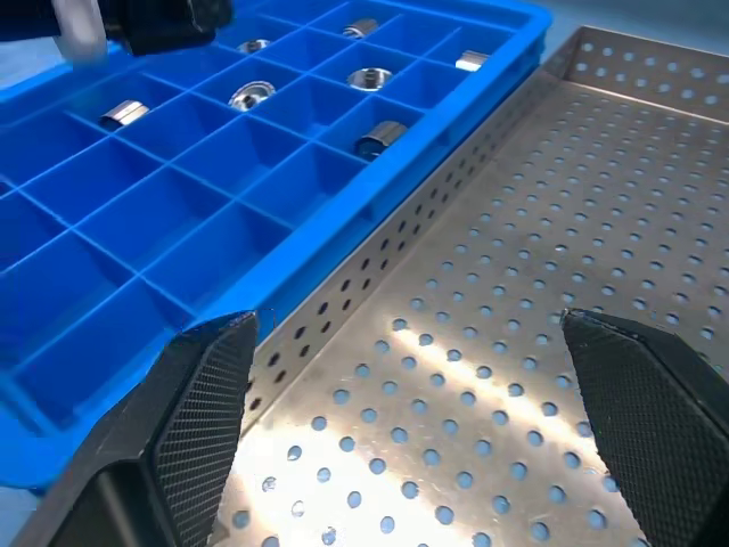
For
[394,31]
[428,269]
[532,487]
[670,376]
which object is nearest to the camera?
[670,376]

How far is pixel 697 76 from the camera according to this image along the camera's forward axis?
0.319 meters

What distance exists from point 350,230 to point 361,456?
0.094m

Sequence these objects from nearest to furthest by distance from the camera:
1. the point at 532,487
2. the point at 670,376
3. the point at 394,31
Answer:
the point at 670,376
the point at 532,487
the point at 394,31

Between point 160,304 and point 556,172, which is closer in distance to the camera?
point 160,304

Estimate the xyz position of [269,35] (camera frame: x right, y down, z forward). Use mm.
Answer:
(-70, -192, 363)

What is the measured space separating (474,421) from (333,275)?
0.087 m

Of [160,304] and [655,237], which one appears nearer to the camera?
[160,304]

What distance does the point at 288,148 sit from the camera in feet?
0.878

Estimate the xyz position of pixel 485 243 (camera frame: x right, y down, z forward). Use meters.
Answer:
(0.073, -0.017, 0.256)

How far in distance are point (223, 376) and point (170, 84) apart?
0.277 metres

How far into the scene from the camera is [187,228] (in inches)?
10.15

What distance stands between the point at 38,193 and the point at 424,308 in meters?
0.214

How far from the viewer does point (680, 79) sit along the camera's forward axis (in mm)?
324

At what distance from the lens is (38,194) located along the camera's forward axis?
0.790ft

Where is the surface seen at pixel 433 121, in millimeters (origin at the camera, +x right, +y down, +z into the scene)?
(39, -77, 228)

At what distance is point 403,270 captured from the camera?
0.244 m

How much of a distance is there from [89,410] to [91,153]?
146 millimetres

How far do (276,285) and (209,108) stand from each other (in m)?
0.172

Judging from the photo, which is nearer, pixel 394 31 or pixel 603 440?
pixel 603 440

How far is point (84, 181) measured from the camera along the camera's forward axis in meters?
0.257

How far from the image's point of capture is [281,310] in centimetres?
17.5

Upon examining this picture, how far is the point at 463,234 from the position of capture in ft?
0.855
